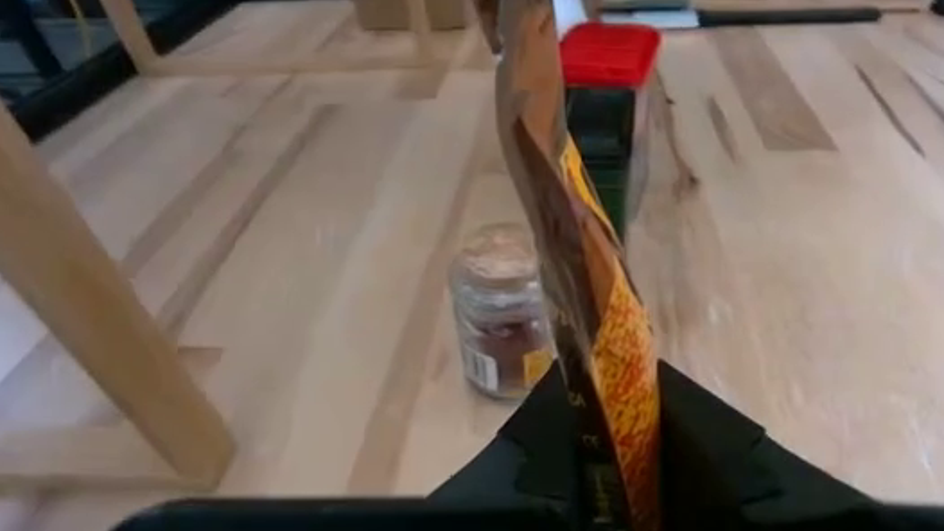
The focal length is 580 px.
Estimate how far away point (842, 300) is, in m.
0.254
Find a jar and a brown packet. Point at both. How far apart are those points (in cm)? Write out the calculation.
Jar: pixel (496, 291), depth ≈ 18.9 cm
Brown packet: pixel (603, 339), depth ≈ 7.2 cm
Difference in the image plane ≈ 2.3 cm
Depth difference = 18.9 - 7.2 = 11.7 cm
Straight-line distance = √(difference in the image plane² + depth difference²) = √(2.3² + 11.7²) = 11.9 cm
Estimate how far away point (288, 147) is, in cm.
38.1
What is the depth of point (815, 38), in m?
0.496
